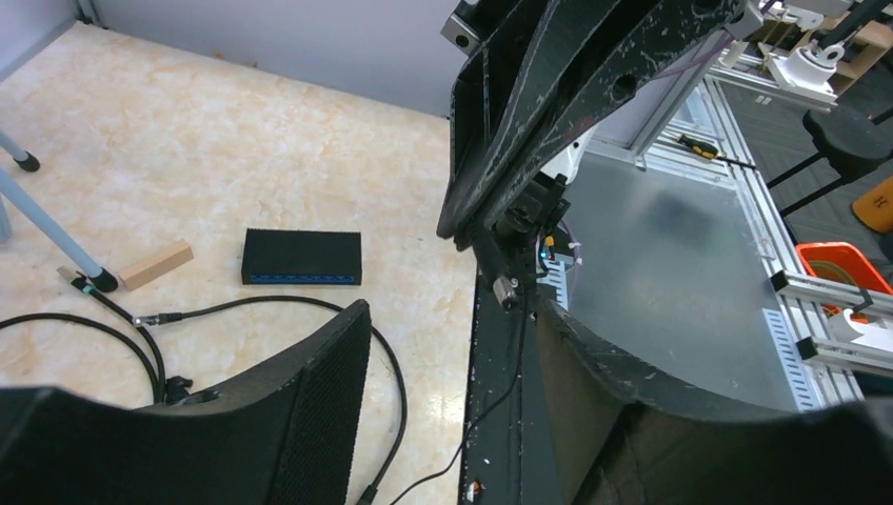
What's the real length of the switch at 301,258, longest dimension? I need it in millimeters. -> About 137 millimeters
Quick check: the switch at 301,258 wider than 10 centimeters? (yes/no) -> No
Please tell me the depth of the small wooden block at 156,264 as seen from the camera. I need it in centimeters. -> About 50.8 centimeters
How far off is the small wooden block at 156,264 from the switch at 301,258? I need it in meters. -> About 0.157 meters
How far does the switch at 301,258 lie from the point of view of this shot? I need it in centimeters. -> About 55.5 centimeters
